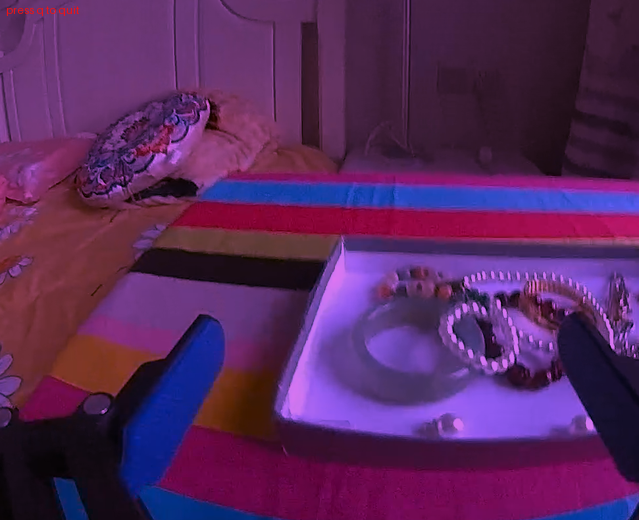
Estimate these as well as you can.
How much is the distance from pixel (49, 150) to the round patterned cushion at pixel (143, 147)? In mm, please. around 605 mm
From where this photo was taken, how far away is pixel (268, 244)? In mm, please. around 367 mm
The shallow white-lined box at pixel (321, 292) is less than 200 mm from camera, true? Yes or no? no
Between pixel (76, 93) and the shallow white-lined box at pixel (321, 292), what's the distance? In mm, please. around 1403 mm
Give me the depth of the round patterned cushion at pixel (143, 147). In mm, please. around 774 mm
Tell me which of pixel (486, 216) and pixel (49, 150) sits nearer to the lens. pixel (486, 216)
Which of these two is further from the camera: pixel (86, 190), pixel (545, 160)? pixel (545, 160)
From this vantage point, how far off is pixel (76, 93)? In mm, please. around 1176 mm
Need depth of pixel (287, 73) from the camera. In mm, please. around 1042 mm
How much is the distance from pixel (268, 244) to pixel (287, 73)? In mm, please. around 839 mm
